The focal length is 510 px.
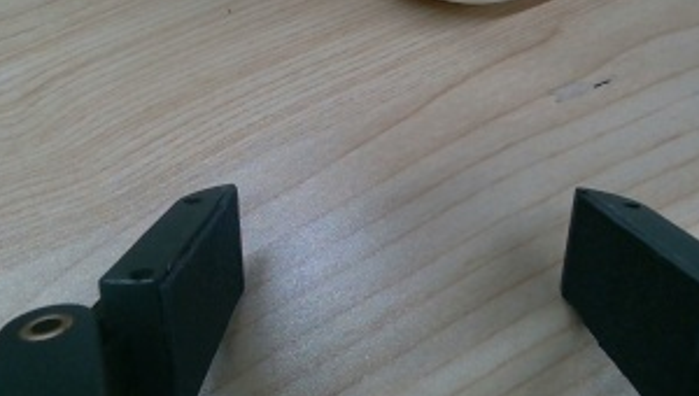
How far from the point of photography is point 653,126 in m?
0.126

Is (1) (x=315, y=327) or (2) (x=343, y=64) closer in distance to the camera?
(1) (x=315, y=327)

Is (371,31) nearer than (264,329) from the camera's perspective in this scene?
No

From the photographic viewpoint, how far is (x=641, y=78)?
13.4 centimetres

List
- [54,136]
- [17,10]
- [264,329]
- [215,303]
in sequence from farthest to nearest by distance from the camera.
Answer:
[17,10], [54,136], [264,329], [215,303]

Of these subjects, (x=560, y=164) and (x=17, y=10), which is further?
(x=17, y=10)

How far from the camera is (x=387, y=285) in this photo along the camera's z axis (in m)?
0.107

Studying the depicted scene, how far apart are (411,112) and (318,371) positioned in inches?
2.62

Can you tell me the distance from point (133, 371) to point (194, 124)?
7.3 cm

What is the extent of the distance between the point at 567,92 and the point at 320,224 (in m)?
0.074

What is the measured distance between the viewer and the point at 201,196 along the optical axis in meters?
0.088

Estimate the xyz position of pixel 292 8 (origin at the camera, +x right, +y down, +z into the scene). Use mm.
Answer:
(-17, -55, 146)

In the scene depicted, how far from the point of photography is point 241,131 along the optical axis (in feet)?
0.413

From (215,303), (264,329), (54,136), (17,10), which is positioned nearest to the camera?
(215,303)

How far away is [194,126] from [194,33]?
3.2 cm

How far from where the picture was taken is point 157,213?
115 millimetres

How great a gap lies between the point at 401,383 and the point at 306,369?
0.019 metres

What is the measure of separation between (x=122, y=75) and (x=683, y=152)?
0.473 ft

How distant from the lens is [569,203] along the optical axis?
0.116 m

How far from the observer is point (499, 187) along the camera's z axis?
0.387 feet

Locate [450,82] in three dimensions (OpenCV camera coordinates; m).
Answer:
(0.027, -0.030, 0.133)

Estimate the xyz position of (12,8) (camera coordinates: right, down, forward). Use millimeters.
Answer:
(-98, -55, 146)

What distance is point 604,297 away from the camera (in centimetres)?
8.0
